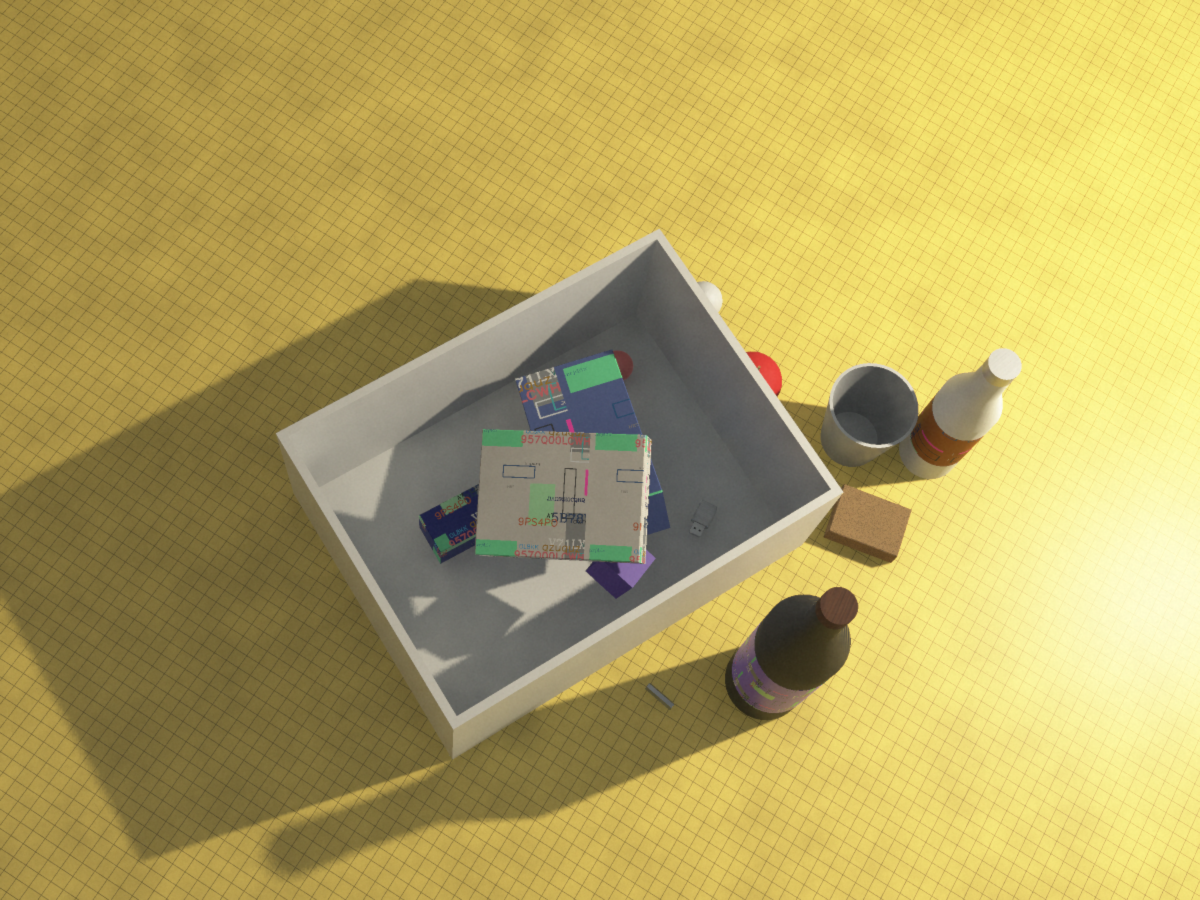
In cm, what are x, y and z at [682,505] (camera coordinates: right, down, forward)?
(8.2, 5.5, 152.8)

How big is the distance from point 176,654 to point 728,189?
0.741 metres

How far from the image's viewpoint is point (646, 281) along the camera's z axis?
1517mm

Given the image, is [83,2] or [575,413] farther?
[83,2]

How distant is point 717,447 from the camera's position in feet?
5.091

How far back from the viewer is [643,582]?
1498 mm

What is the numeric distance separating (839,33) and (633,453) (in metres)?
0.668

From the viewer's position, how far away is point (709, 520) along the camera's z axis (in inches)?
59.66

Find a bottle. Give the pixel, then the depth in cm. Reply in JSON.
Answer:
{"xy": [959, 416], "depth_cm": 142.6}

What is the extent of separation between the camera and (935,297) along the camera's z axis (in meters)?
1.635

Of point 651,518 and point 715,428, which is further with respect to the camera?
point 715,428

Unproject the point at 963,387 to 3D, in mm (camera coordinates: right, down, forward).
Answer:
(332, -57, 1413)

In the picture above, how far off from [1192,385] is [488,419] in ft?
2.434

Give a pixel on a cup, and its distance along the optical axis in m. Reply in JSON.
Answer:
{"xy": [867, 414], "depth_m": 1.571}

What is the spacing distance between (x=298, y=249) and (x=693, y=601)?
1.795ft

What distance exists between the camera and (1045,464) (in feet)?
5.192

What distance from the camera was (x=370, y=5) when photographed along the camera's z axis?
1.689m

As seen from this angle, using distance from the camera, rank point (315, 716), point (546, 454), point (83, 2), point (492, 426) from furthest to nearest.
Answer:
point (83, 2)
point (492, 426)
point (315, 716)
point (546, 454)

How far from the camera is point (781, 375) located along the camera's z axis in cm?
154.5
